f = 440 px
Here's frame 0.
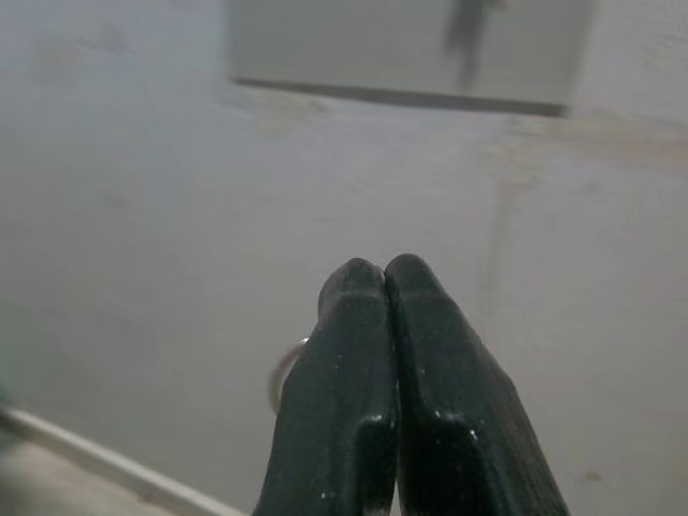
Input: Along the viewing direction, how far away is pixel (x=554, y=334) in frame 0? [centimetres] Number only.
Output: 41.2
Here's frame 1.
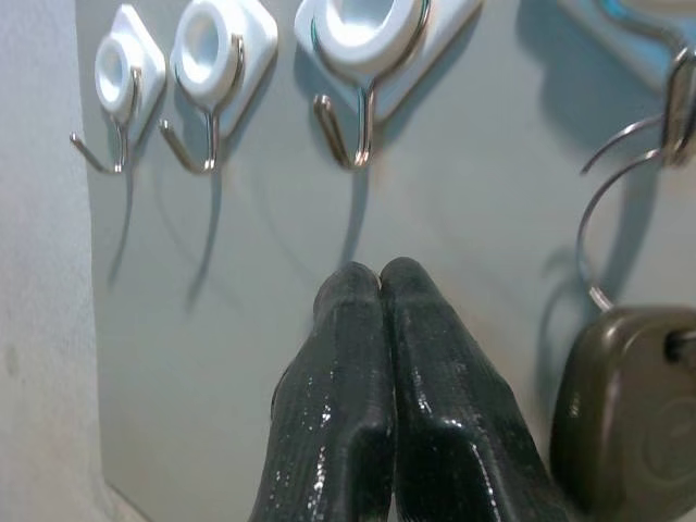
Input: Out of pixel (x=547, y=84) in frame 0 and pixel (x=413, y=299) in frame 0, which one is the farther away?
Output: pixel (x=547, y=84) in frame 0
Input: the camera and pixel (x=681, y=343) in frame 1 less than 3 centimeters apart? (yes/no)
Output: No.
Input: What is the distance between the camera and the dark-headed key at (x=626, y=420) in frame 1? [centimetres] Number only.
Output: 6.5
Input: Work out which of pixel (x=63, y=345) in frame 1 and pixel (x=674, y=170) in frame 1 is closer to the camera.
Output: pixel (x=674, y=170) in frame 1
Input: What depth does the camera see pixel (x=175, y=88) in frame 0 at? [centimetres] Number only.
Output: 45.9
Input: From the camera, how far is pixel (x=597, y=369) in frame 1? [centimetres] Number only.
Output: 6.7
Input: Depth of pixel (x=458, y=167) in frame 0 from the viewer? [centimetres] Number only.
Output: 38.2
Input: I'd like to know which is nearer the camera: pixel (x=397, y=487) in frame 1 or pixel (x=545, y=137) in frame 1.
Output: pixel (x=397, y=487) in frame 1
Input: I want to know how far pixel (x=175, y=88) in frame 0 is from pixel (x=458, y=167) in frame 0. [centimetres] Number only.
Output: 30.5
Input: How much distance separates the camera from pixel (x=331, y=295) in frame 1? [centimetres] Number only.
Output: 8.9
